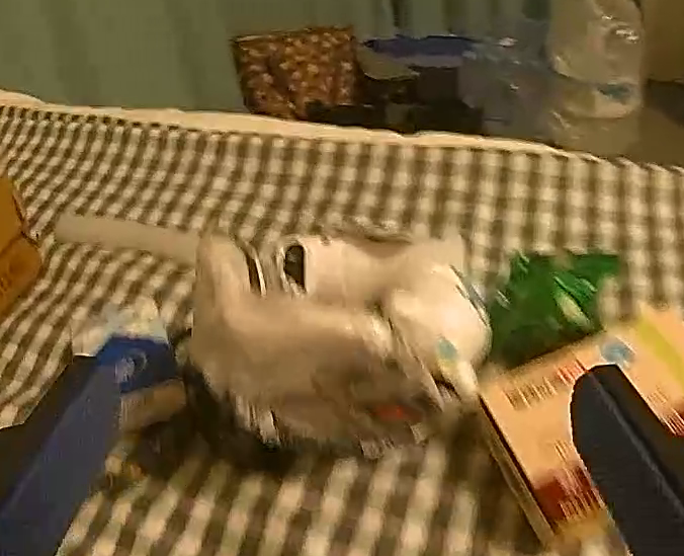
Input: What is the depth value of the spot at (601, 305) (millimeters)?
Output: Approximately 291 millimeters.
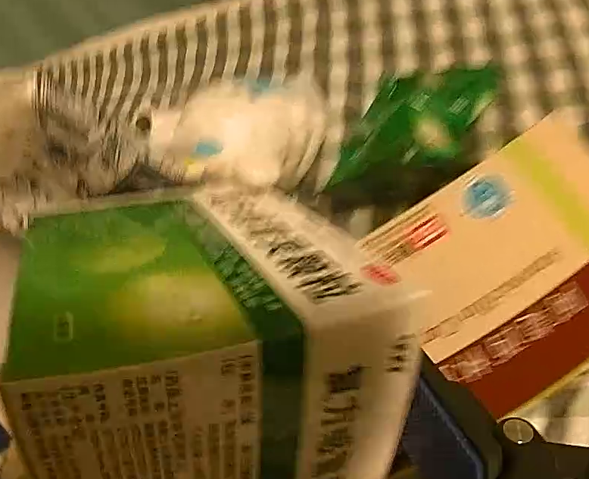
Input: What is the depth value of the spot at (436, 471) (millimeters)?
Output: Approximately 88 millimeters.
